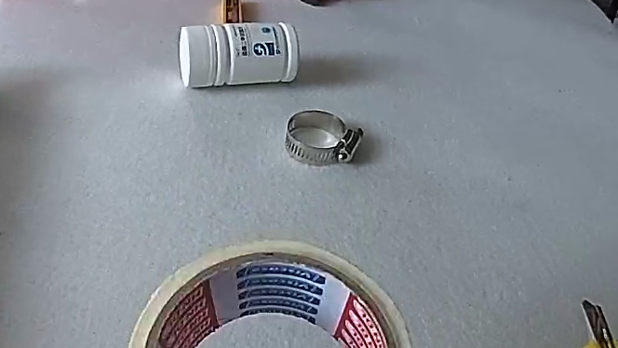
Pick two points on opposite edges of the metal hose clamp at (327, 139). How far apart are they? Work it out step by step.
True span ≈ 4.3 cm
Endpoints: (286, 133), (360, 144)
Span in pixels = √((360 − 286)² + (144 − 133)²) = 75 px
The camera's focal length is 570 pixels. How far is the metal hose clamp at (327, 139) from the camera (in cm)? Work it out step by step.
Depth = focal length × true span ÷ span in pixels = 570 × 4.3 ÷ 75 = 32.7 cm
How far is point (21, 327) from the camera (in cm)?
21.7
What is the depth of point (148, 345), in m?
0.099
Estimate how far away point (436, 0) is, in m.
0.496
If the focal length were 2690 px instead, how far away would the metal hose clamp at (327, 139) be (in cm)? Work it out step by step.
Depth = focal length × true span ÷ span in pixels = 2690 × 4.3 ÷ 75 = 154.2 cm
